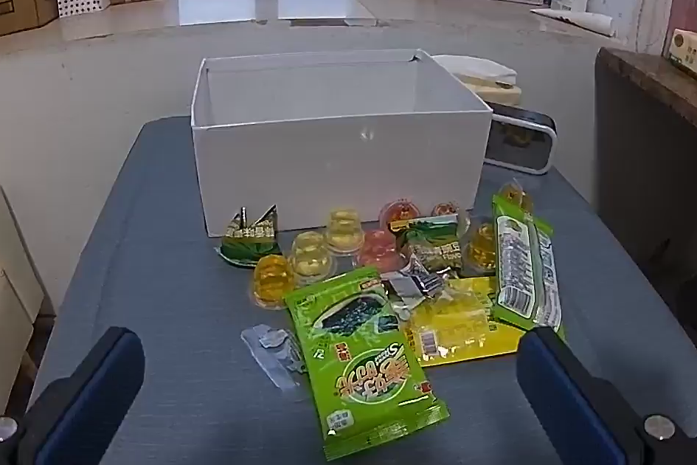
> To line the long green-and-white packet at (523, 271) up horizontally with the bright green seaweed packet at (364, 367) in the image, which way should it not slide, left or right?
Right.
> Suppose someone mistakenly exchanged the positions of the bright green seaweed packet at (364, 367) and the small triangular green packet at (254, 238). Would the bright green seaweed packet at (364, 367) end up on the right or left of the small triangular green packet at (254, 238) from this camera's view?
Left.
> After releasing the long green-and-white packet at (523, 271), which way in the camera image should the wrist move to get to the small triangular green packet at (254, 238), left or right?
Left.
